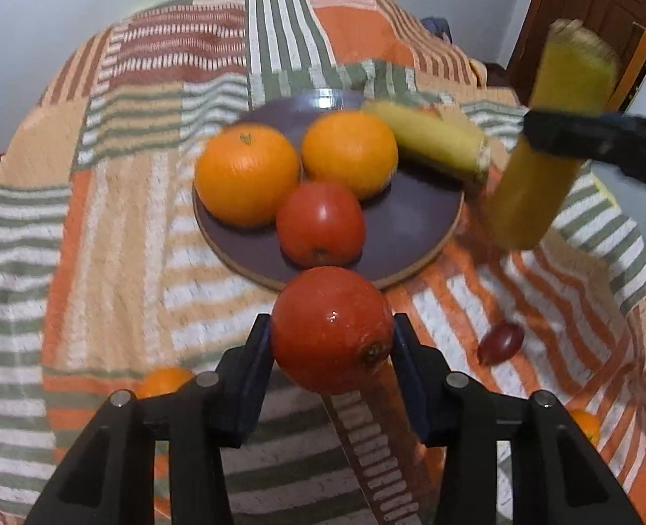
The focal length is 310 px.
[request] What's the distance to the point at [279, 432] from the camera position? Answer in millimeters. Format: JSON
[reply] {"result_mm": 134}
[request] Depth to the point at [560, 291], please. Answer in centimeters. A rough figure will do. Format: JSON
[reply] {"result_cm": 16}
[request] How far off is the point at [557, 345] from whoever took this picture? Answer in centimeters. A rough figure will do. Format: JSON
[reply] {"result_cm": 14}
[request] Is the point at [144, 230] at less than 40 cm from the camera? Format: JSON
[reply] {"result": true}
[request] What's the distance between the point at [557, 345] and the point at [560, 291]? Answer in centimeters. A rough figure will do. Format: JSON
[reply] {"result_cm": 4}
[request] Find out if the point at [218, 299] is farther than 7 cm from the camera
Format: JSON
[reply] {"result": true}
